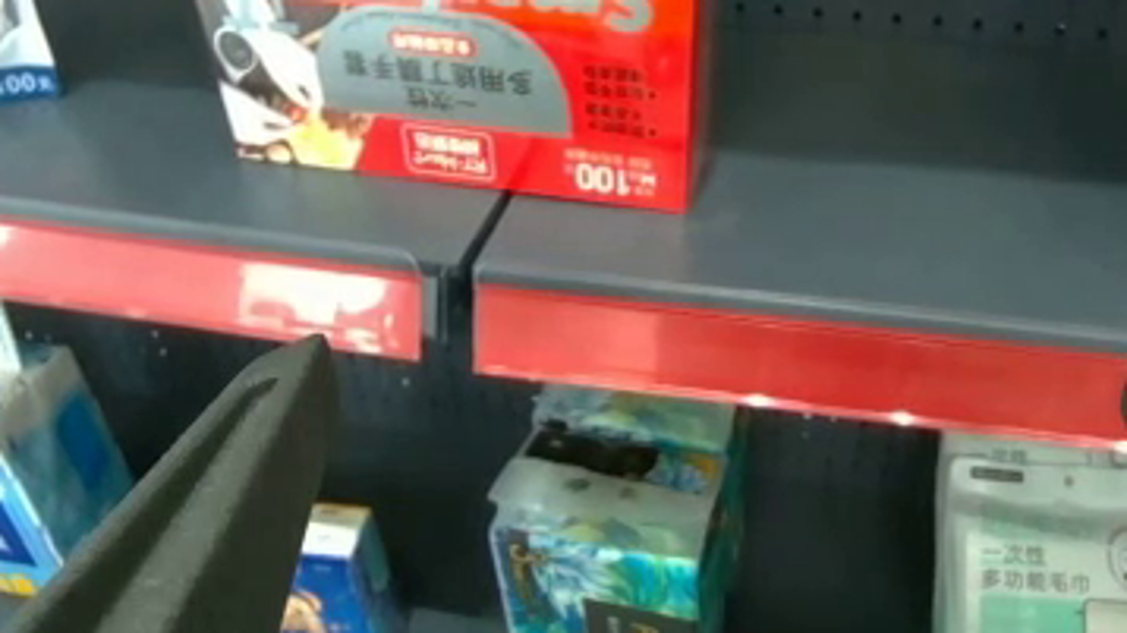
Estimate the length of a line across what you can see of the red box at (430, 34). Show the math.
Physical span ≈ 23.0 cm
Endpoints: (200, 14), (705, 58)
Span in the image = √((705 - 200)² + (58 - 14)²) = 507 px
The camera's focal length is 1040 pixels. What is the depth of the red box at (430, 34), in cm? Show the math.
Depth = focal length × physical span / span in the image = 1040 × 23.0 / 507 = 47.2 cm
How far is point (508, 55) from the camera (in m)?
0.454
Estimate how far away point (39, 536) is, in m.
0.704
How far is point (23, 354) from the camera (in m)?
0.690
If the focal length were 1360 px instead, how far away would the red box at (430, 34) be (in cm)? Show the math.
Depth = focal length × physical span / span in the image = 1360 × 23.0 / 507 = 61.7 cm
